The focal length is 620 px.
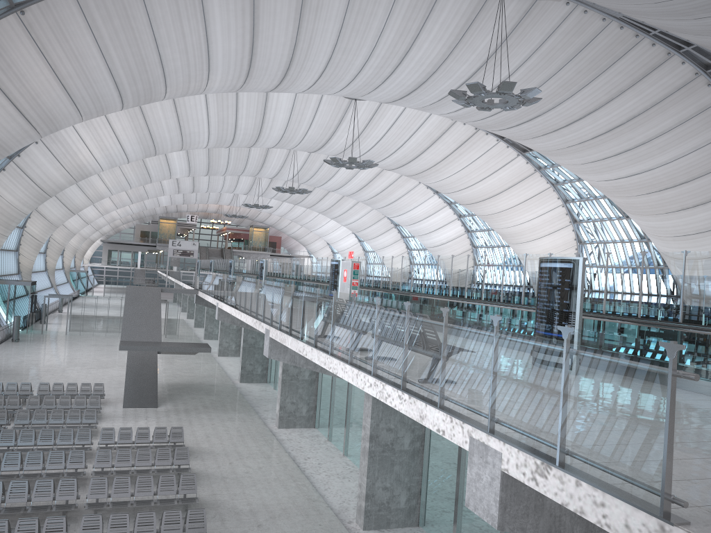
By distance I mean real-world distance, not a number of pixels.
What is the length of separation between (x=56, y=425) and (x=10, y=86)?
1372cm

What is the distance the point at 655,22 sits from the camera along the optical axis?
1076 inches

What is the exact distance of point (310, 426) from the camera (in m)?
25.4

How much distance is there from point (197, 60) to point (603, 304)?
22.4 meters

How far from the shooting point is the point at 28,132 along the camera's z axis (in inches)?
1109

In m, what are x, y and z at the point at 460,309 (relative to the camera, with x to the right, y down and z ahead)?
(2.67, 1.08, 15.60)

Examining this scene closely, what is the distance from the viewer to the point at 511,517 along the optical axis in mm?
5354

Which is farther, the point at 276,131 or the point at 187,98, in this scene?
the point at 276,131

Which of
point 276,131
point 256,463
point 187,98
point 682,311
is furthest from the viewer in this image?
point 276,131

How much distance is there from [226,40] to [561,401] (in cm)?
2659

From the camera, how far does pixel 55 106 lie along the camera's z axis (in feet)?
89.8

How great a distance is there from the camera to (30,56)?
24.3 m

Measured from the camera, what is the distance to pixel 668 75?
32.1 m

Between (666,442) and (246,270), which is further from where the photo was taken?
(246,270)

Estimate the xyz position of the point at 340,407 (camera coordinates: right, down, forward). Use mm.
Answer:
(-552, 5223, 22761)

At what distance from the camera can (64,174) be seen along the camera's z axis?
44083mm

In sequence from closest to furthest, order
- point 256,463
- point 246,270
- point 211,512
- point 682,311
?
point 682,311 → point 211,512 → point 256,463 → point 246,270

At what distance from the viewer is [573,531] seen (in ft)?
18.3

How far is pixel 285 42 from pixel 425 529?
22021 mm

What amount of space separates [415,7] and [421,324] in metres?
24.4

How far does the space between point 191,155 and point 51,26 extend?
38.7 meters

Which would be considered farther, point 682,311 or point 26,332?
point 26,332

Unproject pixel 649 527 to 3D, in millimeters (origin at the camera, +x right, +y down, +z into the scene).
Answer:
(1809, 1608, 3789)
